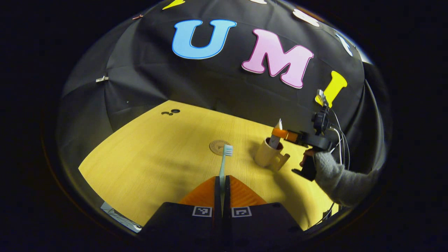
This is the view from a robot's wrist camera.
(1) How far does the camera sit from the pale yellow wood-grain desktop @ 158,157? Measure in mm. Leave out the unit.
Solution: 307
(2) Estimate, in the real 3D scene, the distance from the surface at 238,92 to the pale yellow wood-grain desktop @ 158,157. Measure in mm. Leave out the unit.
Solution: 531
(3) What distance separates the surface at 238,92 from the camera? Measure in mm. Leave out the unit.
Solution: 592
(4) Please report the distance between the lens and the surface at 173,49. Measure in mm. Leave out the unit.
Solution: 416
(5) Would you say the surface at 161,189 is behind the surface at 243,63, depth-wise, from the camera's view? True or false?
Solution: False
